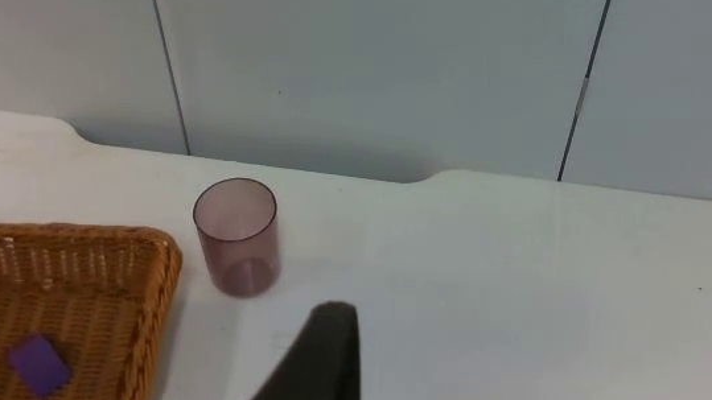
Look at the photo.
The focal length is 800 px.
The longest visible dimension of the block near column 38, row 366 is 1.8 inches.
Measured point to point, the block near column 38, row 366 and the translucent purple cup near column 237, row 239 are 7.1 inches apart.
From the viewpoint of this photo, the translucent purple cup near column 237, row 239 is 25.2 inches away.
